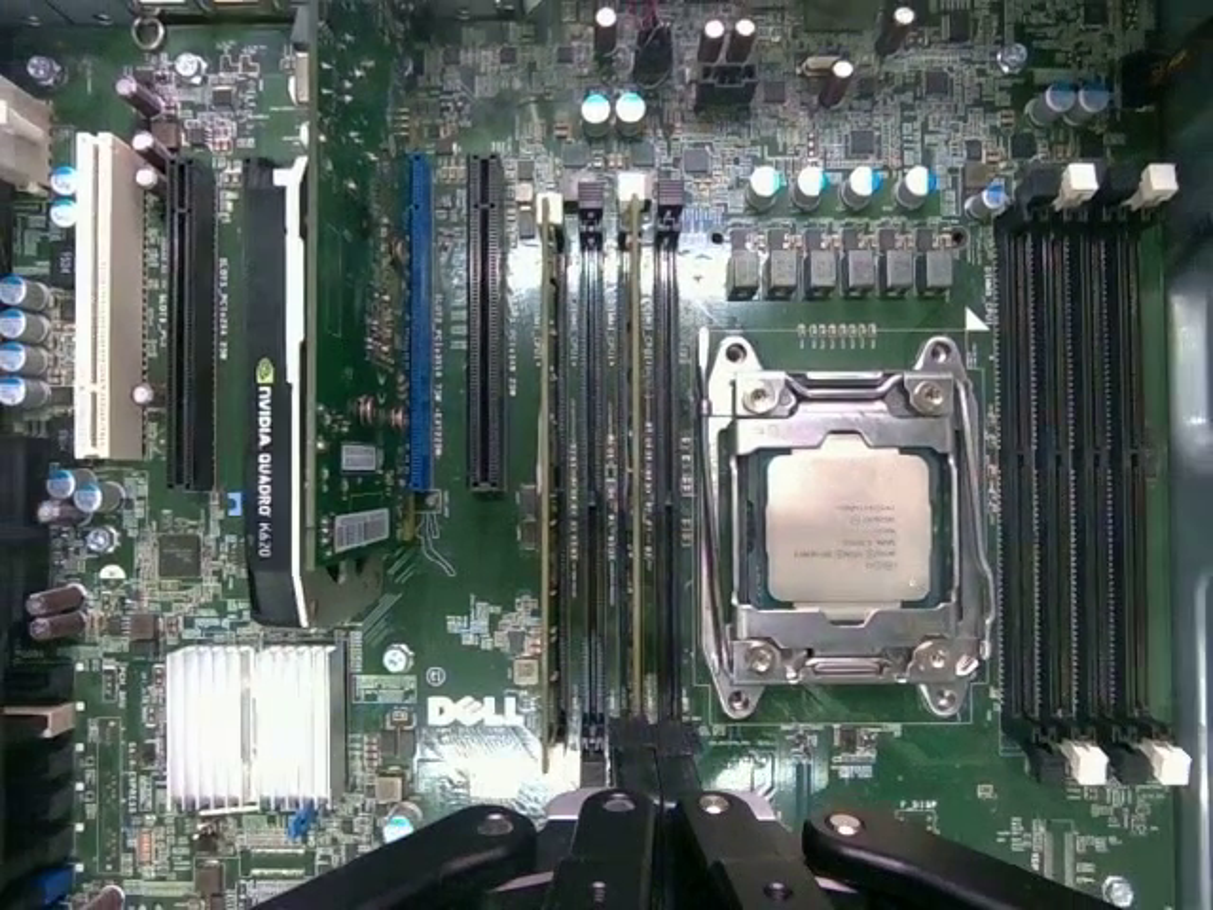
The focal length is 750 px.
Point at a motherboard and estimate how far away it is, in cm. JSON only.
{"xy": [503, 380], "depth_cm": 20.4}
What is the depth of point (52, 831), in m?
0.202
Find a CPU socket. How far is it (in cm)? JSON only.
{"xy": [844, 564], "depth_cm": 19.7}
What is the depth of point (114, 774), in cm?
20.6
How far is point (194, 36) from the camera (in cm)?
20.9
